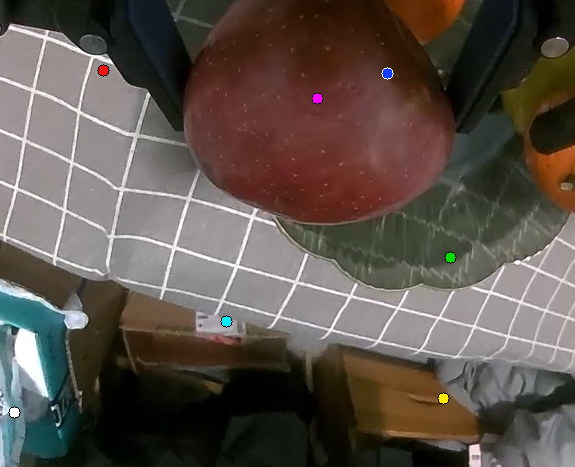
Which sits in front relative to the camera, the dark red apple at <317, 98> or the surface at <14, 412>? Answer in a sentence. For the dark red apple at <317, 98> versus the surface at <14, 412>, closer to the camera is the dark red apple at <317, 98>.
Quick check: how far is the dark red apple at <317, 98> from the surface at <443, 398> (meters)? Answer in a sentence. Going straight from the dark red apple at <317, 98> to the surface at <443, 398> covers 0.870 m.
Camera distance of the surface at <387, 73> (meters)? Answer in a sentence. Judging by eye, the surface at <387, 73> is 0.072 m from the camera.
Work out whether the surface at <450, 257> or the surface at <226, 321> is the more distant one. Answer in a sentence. Of the surface at <450, 257> and the surface at <226, 321>, the more remote from the camera is the surface at <226, 321>.
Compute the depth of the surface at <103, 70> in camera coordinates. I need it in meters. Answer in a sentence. The distance between the lens and the surface at <103, 70> is 0.181 m.
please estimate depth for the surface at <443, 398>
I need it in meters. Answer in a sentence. The estimated depth of the surface at <443, 398> from the camera is 0.775 m.
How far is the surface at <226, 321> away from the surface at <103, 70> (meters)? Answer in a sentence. The direct distance between the surface at <226, 321> and the surface at <103, 70> works out to 0.459 m.
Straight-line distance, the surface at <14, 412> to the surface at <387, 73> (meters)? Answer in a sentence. Measured point to point, the surface at <14, 412> and the surface at <387, 73> are 0.472 m apart.
